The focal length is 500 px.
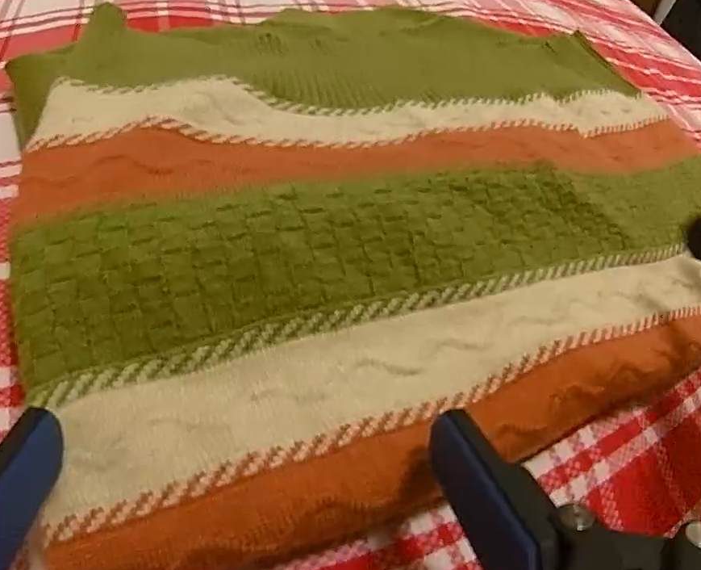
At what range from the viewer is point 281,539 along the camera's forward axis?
101mm

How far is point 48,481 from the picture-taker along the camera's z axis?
0.08m

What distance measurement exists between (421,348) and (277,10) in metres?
0.27

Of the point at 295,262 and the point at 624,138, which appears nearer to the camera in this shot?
the point at 295,262

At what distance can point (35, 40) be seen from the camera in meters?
0.22

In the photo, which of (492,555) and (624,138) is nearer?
(492,555)

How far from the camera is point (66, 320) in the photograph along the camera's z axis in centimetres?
10.5

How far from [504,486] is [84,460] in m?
0.09

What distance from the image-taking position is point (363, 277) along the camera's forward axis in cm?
14.2

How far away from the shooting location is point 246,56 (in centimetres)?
23.5

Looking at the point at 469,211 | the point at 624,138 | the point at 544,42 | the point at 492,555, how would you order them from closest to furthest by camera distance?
1. the point at 492,555
2. the point at 469,211
3. the point at 624,138
4. the point at 544,42

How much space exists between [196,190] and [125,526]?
9.6 centimetres

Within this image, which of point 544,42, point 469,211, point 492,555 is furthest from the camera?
point 544,42

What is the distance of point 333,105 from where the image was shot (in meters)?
0.21

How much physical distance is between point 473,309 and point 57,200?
0.13 metres

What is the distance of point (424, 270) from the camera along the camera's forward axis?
150 mm

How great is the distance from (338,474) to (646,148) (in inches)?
10.95

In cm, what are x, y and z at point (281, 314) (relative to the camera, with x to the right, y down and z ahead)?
(-1.8, 0.8, 12.7)

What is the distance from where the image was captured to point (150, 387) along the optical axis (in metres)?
0.11

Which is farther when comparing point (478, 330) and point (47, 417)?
point (478, 330)

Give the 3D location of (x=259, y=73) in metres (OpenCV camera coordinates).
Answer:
(-0.041, -0.102, 0.221)

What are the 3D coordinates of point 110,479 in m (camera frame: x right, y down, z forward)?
(-0.050, 0.043, 0.091)

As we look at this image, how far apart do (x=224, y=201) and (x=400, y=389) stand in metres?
0.07
